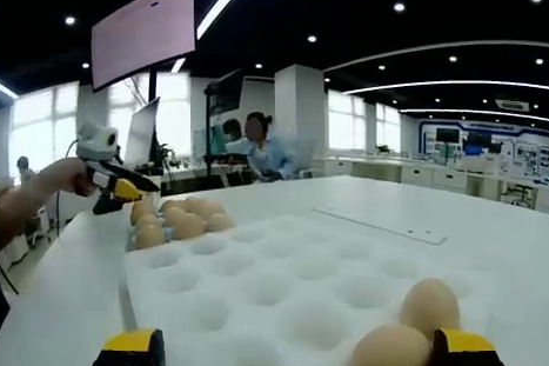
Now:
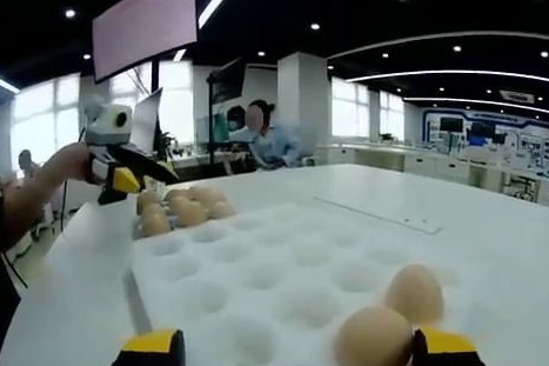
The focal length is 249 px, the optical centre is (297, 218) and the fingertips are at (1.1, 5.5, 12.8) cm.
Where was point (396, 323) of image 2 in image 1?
[415, 342]
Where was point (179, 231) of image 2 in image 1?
[175, 243]
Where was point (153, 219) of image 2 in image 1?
[147, 230]
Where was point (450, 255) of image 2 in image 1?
[458, 266]
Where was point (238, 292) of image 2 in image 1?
[240, 308]
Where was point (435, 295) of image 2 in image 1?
[451, 309]
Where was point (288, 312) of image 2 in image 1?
[295, 331]
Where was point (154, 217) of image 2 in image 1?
[148, 228]
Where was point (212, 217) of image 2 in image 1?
[209, 229]
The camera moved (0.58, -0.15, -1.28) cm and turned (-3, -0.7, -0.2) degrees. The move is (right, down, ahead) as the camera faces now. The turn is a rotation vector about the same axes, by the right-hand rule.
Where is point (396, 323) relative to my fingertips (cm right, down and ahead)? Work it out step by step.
In image 1: (415, 342)
Lens distortion: too large to triangulate
Estimated depth ~ 10.5 cm
Right of the camera ~ 4.7 cm
Down from the camera ~ 5.0 cm
Offset = (right, down, depth) - fingertips = (4.7, 5.0, 10.5) - (1.1, 5.5, 12.8) = (3.6, -0.5, -2.3) cm
Between the fingers? maybe
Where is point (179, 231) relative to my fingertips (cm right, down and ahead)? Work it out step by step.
In image 1: (175, 243)
Lens distortion: too large to triangulate
Estimated depth ~ 27.7 cm
Right of the camera ~ -14.4 cm
Down from the camera ~ 1.5 cm
Offset = (right, down, depth) - fingertips = (-14.4, 1.5, 27.7) - (1.1, 5.5, 12.8) = (-15.5, -4.0, 14.9) cm
Between the fingers? no
